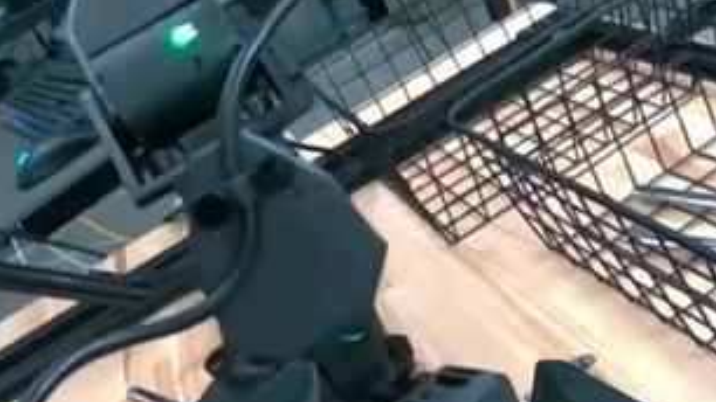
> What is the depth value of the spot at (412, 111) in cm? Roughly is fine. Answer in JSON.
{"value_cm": 78}
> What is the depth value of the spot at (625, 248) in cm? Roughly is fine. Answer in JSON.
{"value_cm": 50}
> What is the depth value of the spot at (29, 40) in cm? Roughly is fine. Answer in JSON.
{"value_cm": 379}
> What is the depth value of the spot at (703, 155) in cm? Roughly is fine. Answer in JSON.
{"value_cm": 54}
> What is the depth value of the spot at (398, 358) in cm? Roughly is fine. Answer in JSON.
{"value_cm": 35}
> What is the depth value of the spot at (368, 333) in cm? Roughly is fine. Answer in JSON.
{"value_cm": 33}
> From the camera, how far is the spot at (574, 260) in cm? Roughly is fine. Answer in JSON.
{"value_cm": 51}
